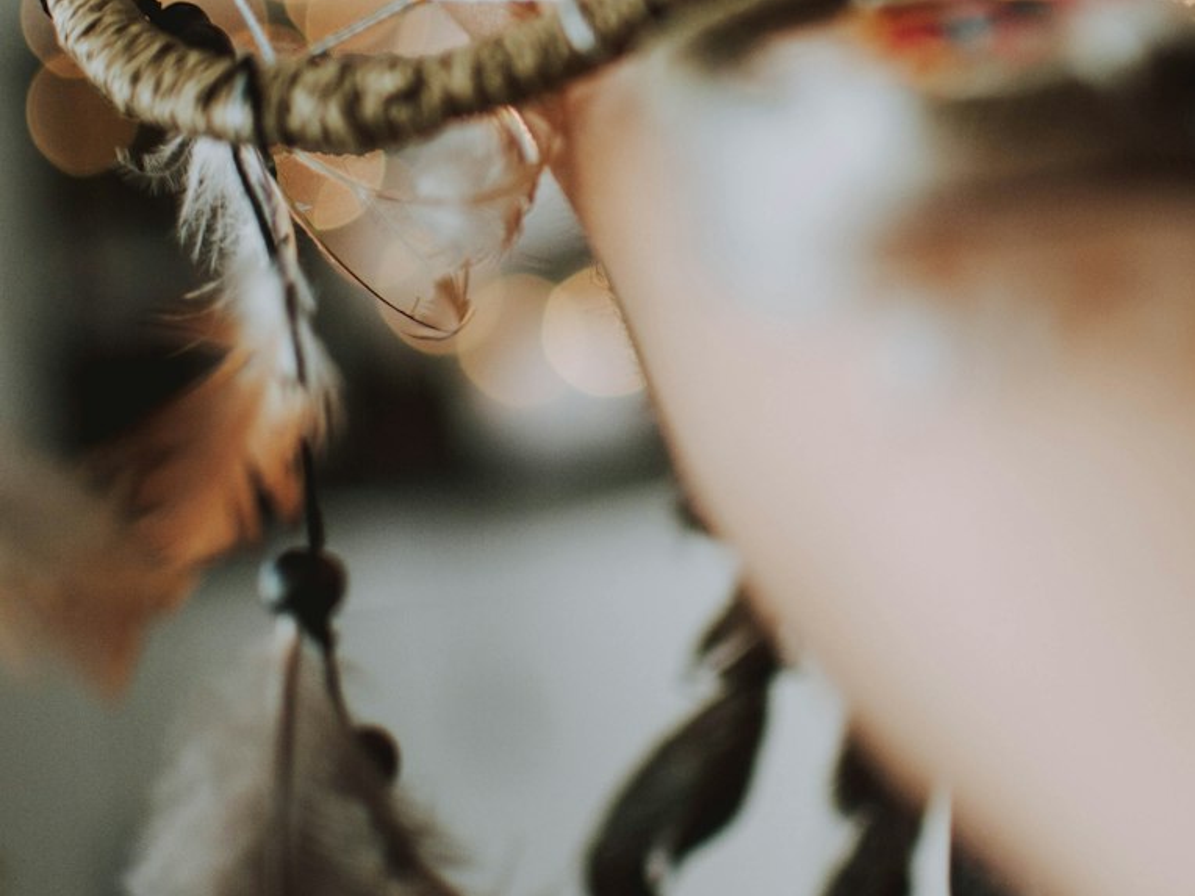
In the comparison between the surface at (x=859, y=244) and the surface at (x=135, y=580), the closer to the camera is the surface at (x=859, y=244).
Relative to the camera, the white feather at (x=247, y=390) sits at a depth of 25.1 cm.
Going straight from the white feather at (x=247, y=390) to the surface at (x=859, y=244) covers 12.5 cm.
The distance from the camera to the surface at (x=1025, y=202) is 15.1 cm.
